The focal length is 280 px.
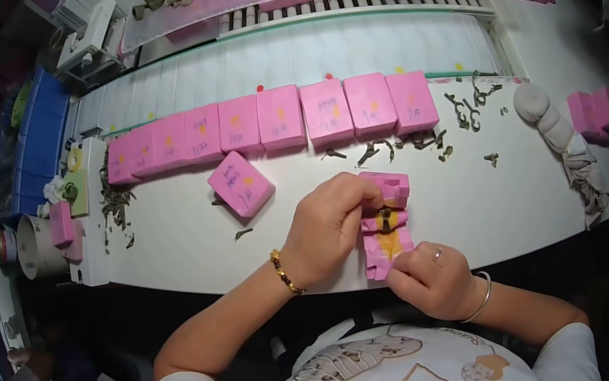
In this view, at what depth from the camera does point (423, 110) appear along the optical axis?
0.971ft

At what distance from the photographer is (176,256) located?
0.356 m

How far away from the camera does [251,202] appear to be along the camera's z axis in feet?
1.042

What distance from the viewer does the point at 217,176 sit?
32.7 centimetres

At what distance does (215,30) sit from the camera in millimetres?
391

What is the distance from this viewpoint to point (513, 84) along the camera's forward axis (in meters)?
0.308

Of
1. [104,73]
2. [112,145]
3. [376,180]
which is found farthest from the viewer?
[104,73]

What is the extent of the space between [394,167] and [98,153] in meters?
0.478

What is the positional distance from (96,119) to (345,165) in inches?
18.80

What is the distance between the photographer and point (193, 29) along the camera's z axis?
396 millimetres

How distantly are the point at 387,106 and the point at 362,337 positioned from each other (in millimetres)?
295

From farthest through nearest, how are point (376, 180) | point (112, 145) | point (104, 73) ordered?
point (104, 73)
point (112, 145)
point (376, 180)

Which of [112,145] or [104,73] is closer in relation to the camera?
[112,145]

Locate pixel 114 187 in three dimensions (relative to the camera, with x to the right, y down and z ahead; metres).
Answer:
(-0.319, 0.001, 0.381)

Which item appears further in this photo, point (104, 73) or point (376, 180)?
point (104, 73)

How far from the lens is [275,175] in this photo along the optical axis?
0.350 meters

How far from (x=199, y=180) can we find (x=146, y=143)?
0.102 m

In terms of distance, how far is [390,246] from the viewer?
0.937 feet

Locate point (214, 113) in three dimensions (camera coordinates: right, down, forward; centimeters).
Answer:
(-11.9, -10.0, 33.8)

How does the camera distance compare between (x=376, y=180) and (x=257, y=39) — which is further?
(x=257, y=39)

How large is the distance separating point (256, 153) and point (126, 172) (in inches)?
8.23

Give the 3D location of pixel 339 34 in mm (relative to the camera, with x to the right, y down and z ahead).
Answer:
(52, -223, 347)

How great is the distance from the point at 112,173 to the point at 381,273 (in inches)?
16.04
